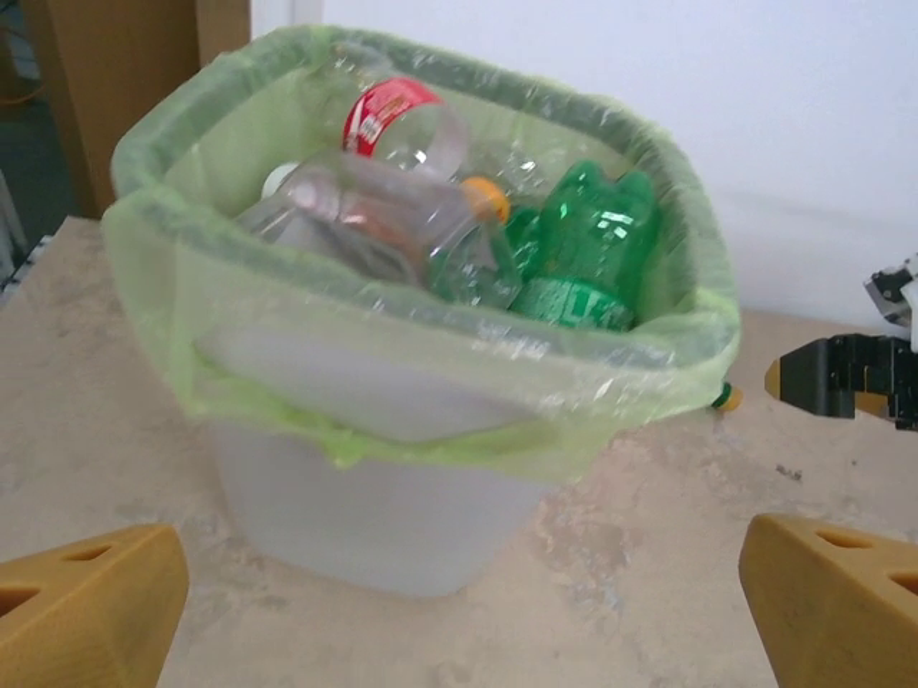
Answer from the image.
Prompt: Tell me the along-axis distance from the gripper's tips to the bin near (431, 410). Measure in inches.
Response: roughly 4.2 inches

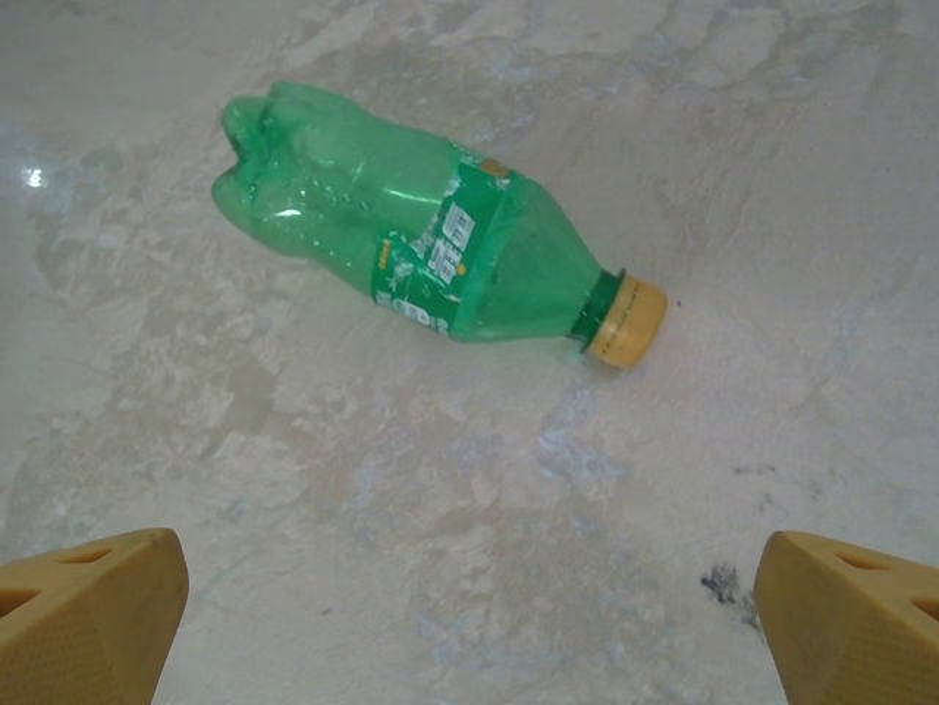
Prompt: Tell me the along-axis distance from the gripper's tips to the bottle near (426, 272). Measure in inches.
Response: roughly 4.0 inches

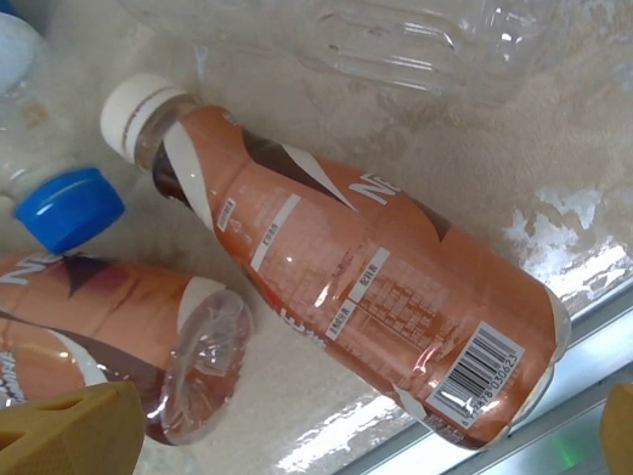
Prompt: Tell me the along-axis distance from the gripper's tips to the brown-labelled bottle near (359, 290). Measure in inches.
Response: roughly 1.6 inches

